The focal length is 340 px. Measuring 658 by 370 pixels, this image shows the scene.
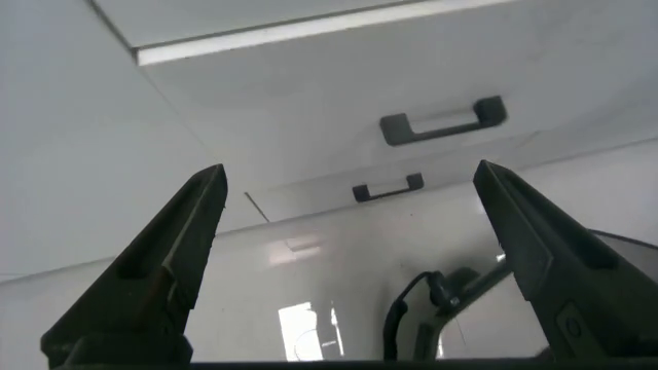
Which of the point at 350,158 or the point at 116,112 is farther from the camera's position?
the point at 350,158

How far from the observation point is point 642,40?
0.285m

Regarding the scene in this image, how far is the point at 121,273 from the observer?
0.264 feet

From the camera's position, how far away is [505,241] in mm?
109

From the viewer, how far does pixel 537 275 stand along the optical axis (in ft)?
0.297

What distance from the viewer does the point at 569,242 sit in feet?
0.286

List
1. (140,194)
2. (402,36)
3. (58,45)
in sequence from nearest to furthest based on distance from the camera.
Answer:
(58,45)
(402,36)
(140,194)

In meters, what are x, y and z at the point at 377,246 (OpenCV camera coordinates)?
(0.097, 0.113, 0.677)

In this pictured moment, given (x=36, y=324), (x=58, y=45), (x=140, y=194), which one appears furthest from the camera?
(x=36, y=324)

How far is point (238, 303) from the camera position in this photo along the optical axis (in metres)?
0.641

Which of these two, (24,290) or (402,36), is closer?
(402,36)

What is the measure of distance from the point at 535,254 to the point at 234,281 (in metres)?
0.629

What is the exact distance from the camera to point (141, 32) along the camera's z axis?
0.559 feet

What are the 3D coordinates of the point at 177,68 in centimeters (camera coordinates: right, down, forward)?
(-9.0, -7.2, 19.8)

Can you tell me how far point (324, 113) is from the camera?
0.283 meters

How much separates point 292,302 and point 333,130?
0.435 m

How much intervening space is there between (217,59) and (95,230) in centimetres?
34.6

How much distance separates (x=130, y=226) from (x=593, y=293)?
485 mm

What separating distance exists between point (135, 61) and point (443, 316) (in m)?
0.435

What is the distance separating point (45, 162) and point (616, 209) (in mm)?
857

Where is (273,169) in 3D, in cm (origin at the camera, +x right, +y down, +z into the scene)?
(-6.1, -2.3, 36.9)

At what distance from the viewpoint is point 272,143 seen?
31.1 centimetres

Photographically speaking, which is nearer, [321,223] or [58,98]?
[58,98]
